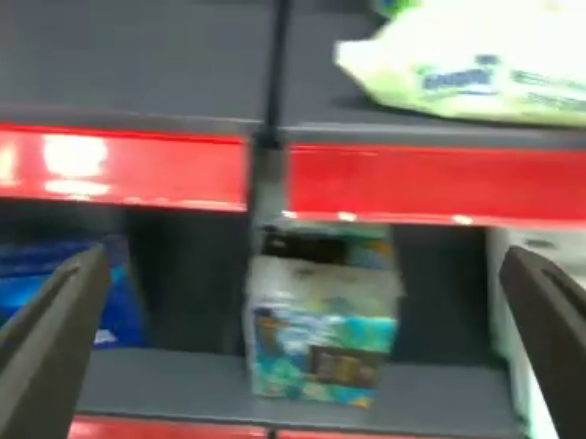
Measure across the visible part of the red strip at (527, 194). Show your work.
Real size ≈ 4.0 cm
Edges: (527, 224), (529, 149)
Size in pixels = √((529 − 527)² + (224 − 149)²) = 75 px
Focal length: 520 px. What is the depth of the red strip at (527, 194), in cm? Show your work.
Depth = focal length × real size / size in pixels = 520 × 4.0 / 75 = 27.7 cm
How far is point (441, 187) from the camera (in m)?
0.273
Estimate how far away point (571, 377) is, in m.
0.098
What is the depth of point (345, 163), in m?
0.268
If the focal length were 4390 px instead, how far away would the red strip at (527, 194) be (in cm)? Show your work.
Depth = focal length × real size / size in pixels = 4390 × 4.0 / 75 = 234.1 cm
